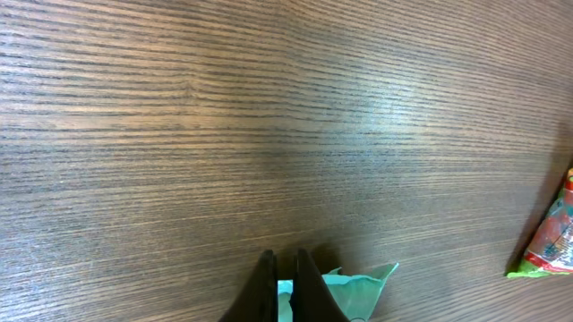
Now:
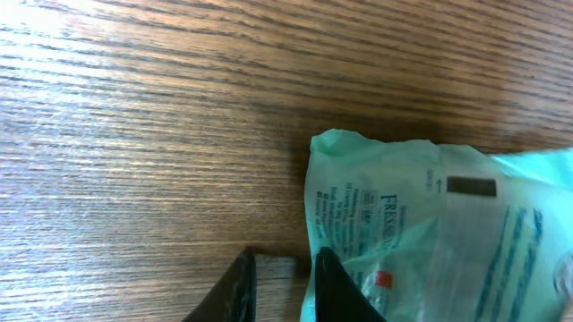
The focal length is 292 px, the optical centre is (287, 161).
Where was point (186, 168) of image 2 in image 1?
[257, 193]
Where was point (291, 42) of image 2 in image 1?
[314, 115]
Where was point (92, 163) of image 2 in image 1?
[206, 196]
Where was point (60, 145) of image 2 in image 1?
[190, 188]
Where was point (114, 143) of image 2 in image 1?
[218, 183]
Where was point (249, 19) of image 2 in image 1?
[292, 106]
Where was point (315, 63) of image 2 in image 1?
[326, 125]
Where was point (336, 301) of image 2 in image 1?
on the gripper
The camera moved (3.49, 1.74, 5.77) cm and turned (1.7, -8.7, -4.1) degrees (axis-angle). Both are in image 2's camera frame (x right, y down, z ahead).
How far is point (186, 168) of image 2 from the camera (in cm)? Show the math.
Same point in image 1: (257, 193)
Lens distortion: small
Corrected for the turn = (257, 193) rotated by (-1.7, 8.7, 4.1) degrees = (299, 201)
Parallax in x = 299 - 186 = 113 px
Pixels from centre = 299 - 287 = 12 px
Depth = (focal length · move right - pixels from centre · move ahead) / parallax = (292 · 3.49 - 12 · 5.77) / 113 = (1019.08 - 69.24) / 113 = 949.84 / 113 = 8.4 cm
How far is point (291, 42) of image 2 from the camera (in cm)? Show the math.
Same point in image 1: (314, 115)
Lens distortion: small
Corrected for the turn = (314, 115) rotated by (-1.7, 8.7, 4.1) degrees = (362, 126)
Parallax in y = 126 - 42 = 84 px
Pixels from centre = 126 - 161 = -35 px
Depth = (focal length · move down - pixels from centre · move ahead) / parallax = (292 · 1.74 - (-35) · 5.77) / 84 = (508.08 - (-201.95)) / 84 = 710.03 / 84 = 8.5 cm
